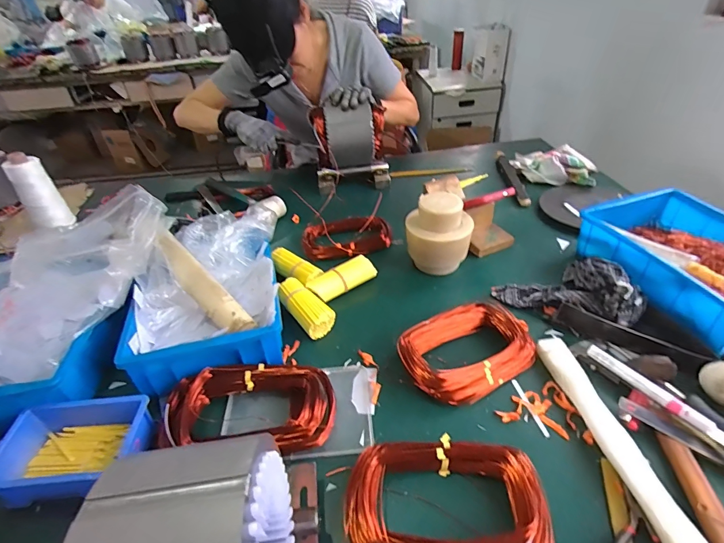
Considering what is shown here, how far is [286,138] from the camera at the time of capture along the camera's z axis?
100.3 centimetres

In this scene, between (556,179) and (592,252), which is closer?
(592,252)

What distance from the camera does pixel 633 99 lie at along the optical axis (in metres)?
1.343

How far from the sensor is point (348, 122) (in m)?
0.918

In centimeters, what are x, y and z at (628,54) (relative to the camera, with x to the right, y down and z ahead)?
(90.3, -73.4, 132.7)

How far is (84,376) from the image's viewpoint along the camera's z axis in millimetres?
521

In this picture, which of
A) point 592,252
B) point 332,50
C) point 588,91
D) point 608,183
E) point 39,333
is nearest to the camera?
point 39,333

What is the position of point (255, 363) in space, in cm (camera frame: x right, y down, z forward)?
(-14.3, 12.4, 53.0)

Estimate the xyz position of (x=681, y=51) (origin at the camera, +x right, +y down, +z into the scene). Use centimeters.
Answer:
(95.8, -66.1, 117.6)

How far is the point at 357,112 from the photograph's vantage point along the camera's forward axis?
922 mm

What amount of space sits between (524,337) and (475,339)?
0.076 m

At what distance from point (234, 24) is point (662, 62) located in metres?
1.294

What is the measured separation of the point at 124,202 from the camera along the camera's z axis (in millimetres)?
627

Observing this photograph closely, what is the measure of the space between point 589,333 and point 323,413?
1.291 feet

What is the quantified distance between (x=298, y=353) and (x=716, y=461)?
50.4 cm

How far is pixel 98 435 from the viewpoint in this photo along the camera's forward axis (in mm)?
470

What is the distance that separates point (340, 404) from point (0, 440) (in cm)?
38.2

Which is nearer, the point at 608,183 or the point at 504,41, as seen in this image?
the point at 608,183

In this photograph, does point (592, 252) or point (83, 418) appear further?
point (592, 252)

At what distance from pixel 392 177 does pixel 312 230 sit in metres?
0.305

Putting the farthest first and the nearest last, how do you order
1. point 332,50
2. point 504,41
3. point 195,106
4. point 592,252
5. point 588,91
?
point 504,41, point 588,91, point 195,106, point 332,50, point 592,252

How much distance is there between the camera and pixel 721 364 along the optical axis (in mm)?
468

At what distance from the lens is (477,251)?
722 millimetres
